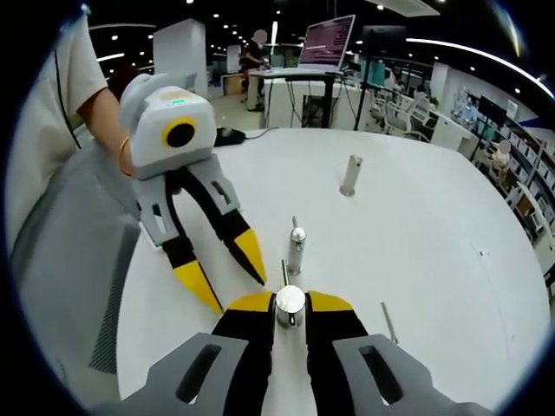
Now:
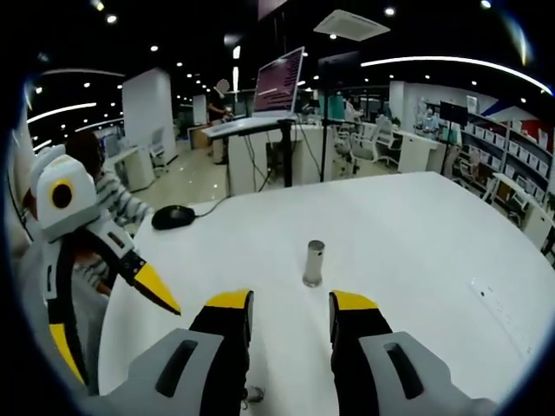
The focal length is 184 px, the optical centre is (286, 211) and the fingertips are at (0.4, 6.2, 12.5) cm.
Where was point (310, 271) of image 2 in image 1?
[347, 182]
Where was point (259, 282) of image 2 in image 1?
[302, 194]
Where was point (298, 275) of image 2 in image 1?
[336, 187]
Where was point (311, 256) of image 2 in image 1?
[351, 165]
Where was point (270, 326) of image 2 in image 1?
[310, 230]
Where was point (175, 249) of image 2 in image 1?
[228, 160]
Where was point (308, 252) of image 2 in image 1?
[348, 163]
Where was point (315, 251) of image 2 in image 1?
[355, 160]
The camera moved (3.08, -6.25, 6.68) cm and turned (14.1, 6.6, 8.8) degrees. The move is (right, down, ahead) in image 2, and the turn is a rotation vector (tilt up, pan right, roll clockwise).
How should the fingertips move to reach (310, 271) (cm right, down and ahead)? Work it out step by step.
Same point in image 1: (347, 182)
Lens distortion: too large to triangulate
Depth ≈ 21.7 cm
Right of the camera ≈ 3.0 cm
Down from the camera ≈ 7.4 cm
From the fingertips = (right, down, depth) - fingertips = (3.0, 7.4, 21.7) - (0.4, 6.2, 12.5) = (2.6, 1.2, 9.2) cm
Would the fingertips close on that exact spot? no
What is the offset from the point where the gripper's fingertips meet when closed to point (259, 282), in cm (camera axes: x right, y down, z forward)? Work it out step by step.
Same point in image 1: (302, 194)
Lens distortion: too large to triangulate
Depth ≈ 23.5 cm
Right of the camera ≈ -3.6 cm
Down from the camera ≈ 9.5 cm
From the fingertips = (right, down, depth) - fingertips = (-3.6, 9.5, 23.5) - (0.4, 6.2, 12.5) = (-4.0, 3.3, 11.0) cm
Would the fingertips close on that exact spot? no
